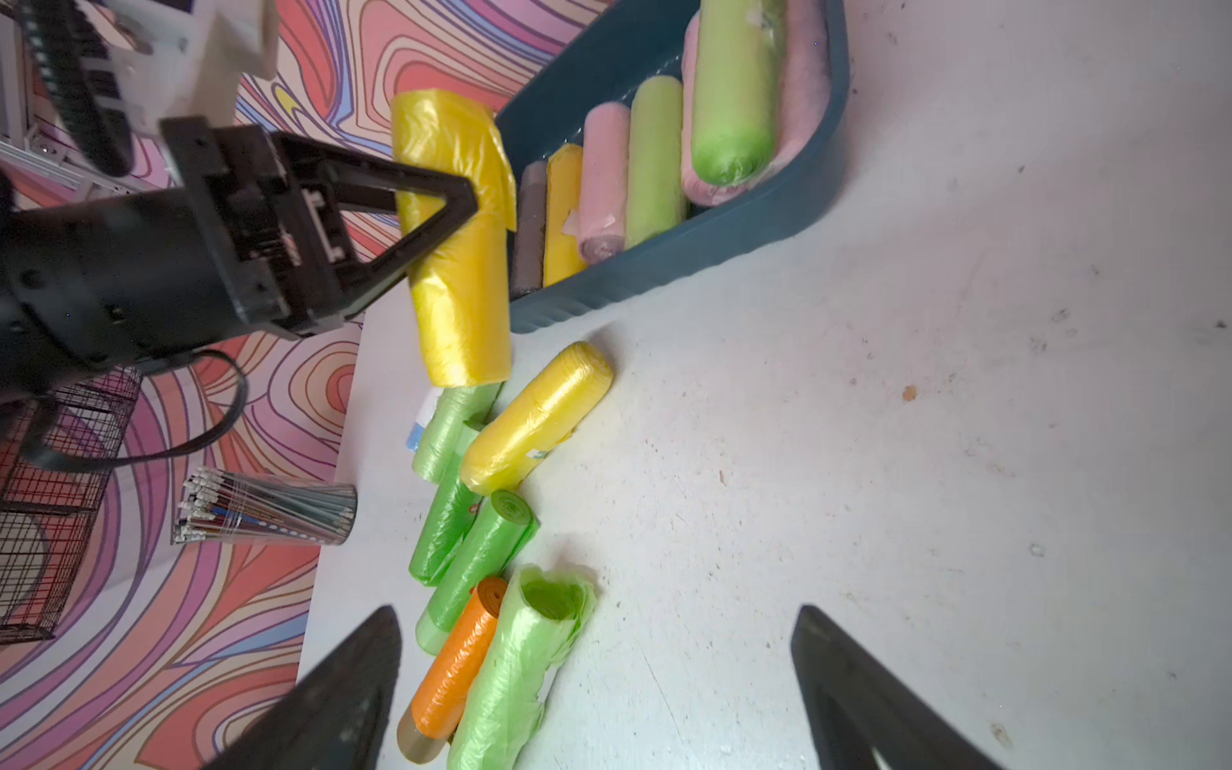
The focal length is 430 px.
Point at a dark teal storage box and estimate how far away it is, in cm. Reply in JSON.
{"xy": [631, 46], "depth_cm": 39.4}
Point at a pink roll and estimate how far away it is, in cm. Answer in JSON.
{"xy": [605, 135], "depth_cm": 37.1}
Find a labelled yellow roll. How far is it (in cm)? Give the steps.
Pixel: (566, 389)
Edge pixels: (471, 488), (602, 355)
Size in the image = √((602 - 471)² + (488 - 355)²) = 187 px
True size ≈ 16.1 cm
Depth = focal length × true size / size in the image = 430 × 16.1 / 187 = 37.0 cm
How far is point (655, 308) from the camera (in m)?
0.35
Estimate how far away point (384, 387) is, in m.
0.68
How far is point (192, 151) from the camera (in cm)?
14.7
